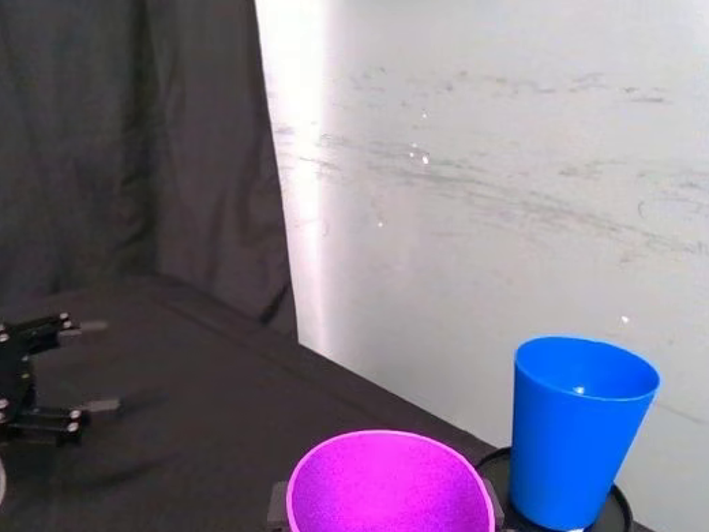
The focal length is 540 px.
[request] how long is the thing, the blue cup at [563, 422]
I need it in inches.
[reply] 3.7
